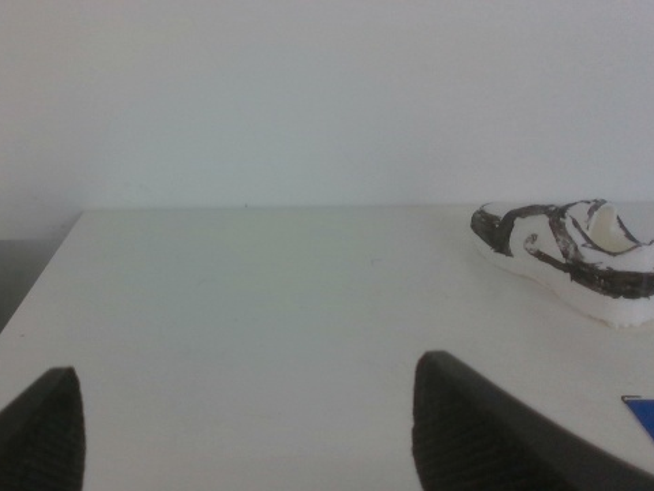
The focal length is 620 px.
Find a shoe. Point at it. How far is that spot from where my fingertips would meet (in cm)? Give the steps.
Where the fingertips would meet: pixel (258, 397), depth ≈ 11.9 cm
Shoe: pixel (567, 244), depth ≈ 44.6 cm
Forward = object depth - fingertip depth = 44.6 - 11.9 = 32.7 cm
Right of the fingertips ≈ 23.2 cm
Down from the fingertips ≈ -3.1 cm
Total distance = sqrt(forward^2 + right^2 + down^2) = sqrt(32.7^2 + 23.2^2 + (-3.1)^2) = 40.2 cm
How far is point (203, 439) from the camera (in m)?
0.348
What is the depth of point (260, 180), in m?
0.636
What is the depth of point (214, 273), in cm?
52.7
